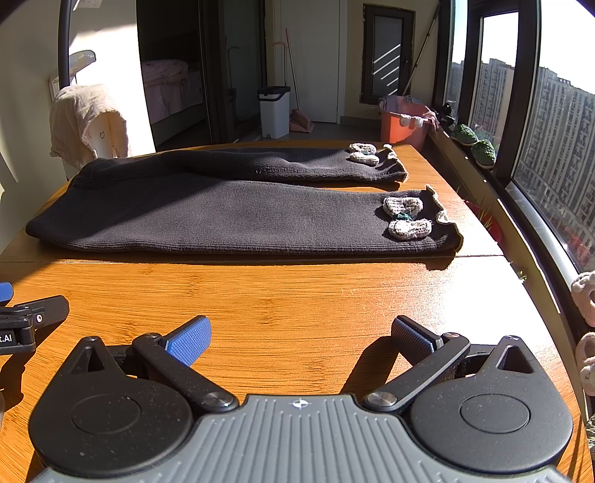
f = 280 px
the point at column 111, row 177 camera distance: 29 centimeters
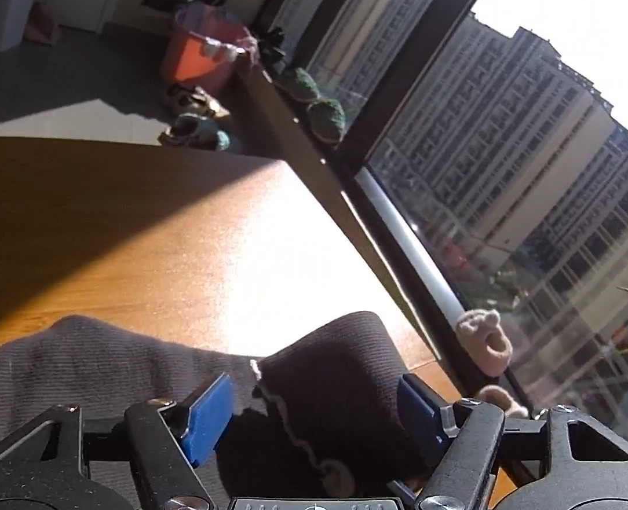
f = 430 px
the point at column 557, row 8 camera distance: 92 centimeters
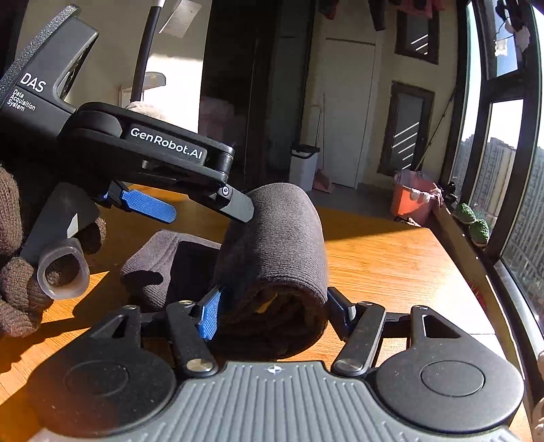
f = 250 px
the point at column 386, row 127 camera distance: 217 centimeters
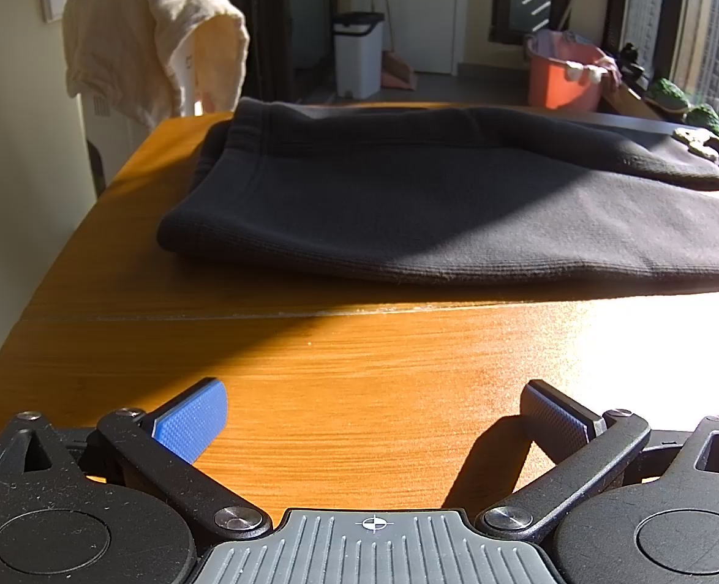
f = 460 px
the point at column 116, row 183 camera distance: 30 centimeters
